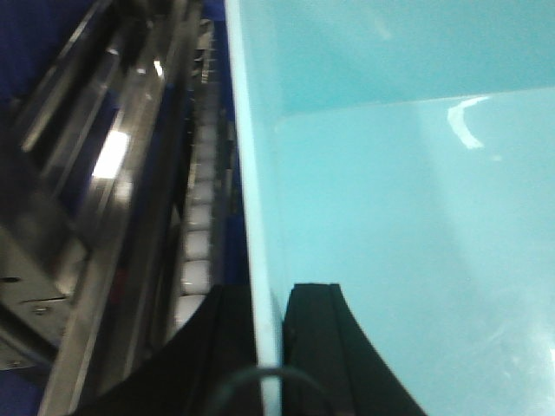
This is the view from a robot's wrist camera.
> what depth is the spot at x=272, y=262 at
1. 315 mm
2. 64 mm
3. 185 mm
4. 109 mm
4.
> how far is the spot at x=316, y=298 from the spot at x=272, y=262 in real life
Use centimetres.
1.5 cm
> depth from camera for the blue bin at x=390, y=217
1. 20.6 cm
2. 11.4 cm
1.
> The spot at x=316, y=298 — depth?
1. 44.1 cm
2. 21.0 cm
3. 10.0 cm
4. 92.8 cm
3.
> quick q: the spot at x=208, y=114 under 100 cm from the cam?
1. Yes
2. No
1.
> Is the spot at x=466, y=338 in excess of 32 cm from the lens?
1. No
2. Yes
1.
